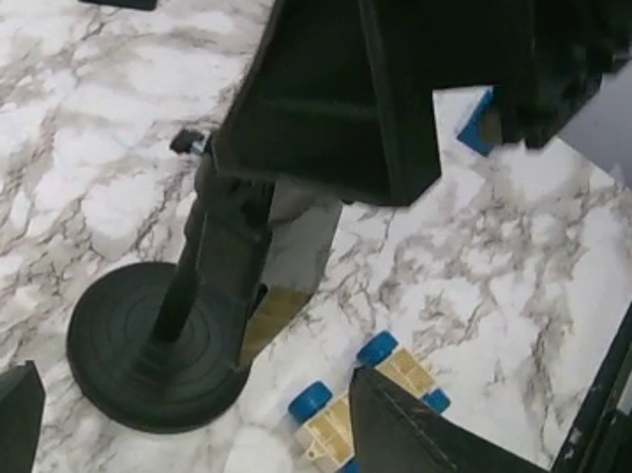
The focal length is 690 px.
### nearer the camera? the spot at <502, 168> or the spot at <92, 80>
The spot at <92, 80> is nearer.

### Depth reading at the spot at <99, 253>? Round it.
Close to 0.44 m.

### What distance is there between the spot at <112, 159> and the spot at <92, 80>? Round it.
0.08 m or so.

### How far apart are the spot at <380, 463> and the spot at <398, 39> in real space, point to point? Round it.
Looks like 0.09 m.

